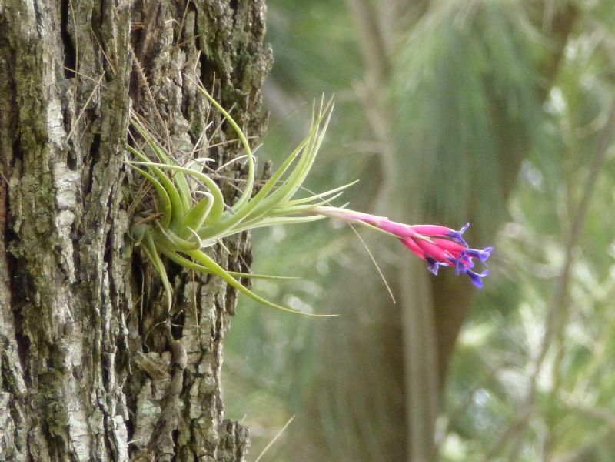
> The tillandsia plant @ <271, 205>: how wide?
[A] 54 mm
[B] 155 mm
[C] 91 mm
[C] 91 mm
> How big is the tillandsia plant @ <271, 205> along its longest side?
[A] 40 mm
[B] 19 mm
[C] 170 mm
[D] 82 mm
[C] 170 mm
